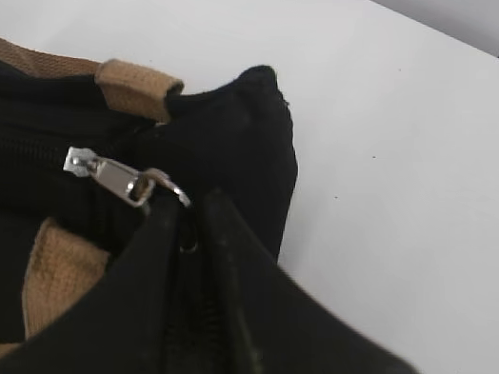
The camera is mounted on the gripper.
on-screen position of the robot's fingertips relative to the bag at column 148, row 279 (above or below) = Above.
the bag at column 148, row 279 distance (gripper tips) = 0.04 m.
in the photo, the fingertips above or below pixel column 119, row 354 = Above.
